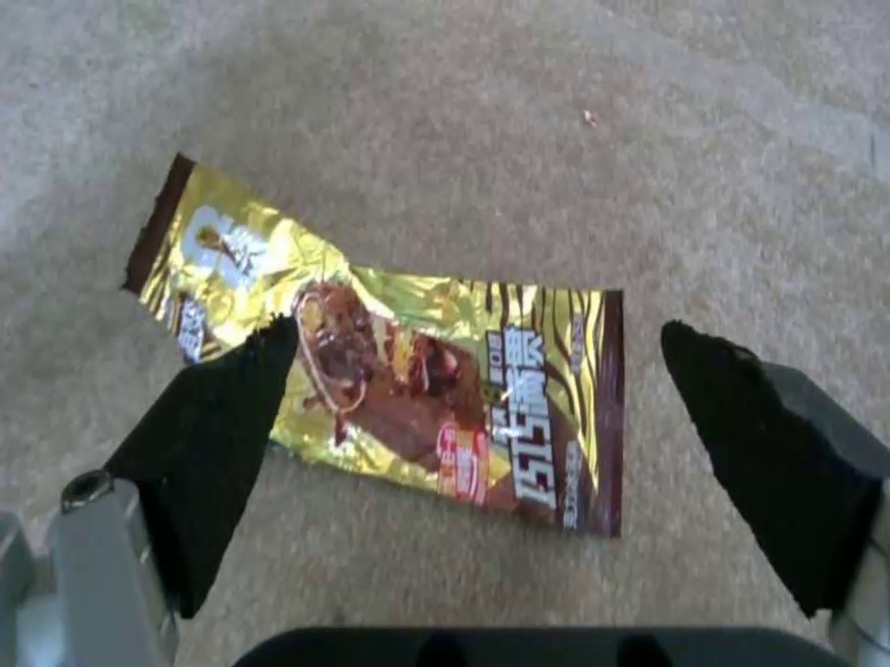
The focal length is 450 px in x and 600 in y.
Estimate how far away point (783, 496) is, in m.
0.083
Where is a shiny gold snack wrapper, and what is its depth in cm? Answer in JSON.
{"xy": [474, 392], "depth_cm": 19.6}
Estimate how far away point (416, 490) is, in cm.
18.2
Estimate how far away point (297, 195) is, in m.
0.254
